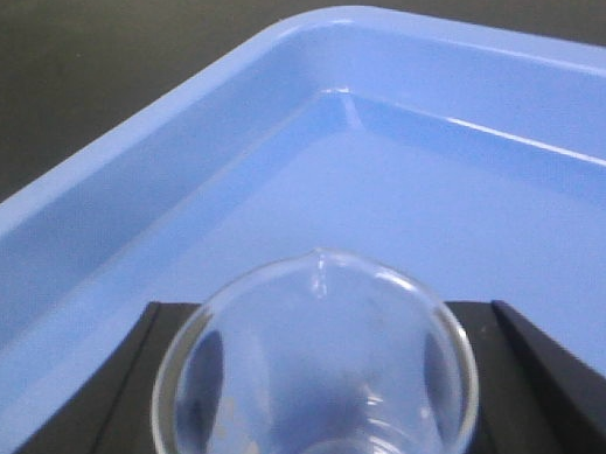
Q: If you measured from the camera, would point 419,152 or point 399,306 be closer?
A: Point 399,306
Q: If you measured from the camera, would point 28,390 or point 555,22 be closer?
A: Point 28,390
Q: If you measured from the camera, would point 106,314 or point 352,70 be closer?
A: Point 106,314
